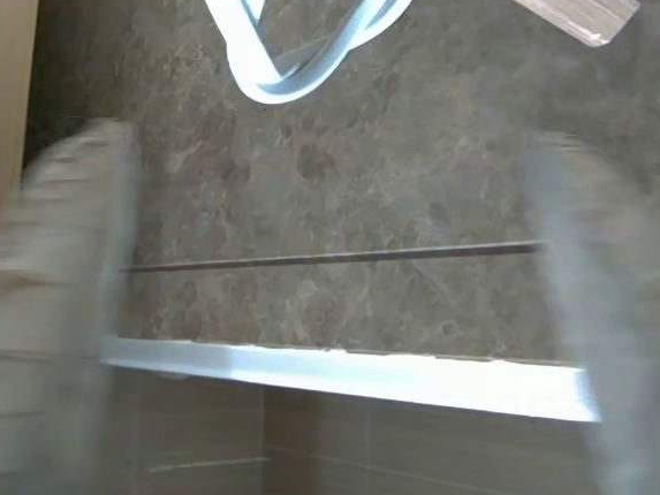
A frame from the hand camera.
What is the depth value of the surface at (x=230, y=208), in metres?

Roughly 0.57 metres from the viewpoint.

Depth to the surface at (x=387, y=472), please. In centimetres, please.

Maybe 157 centimetres.

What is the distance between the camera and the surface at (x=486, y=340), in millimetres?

The depth is 412 millimetres.

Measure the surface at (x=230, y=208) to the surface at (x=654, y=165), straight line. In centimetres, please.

I'd say 31 centimetres.

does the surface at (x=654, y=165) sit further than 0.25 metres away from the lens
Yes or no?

Yes

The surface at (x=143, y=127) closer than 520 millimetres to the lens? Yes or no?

No

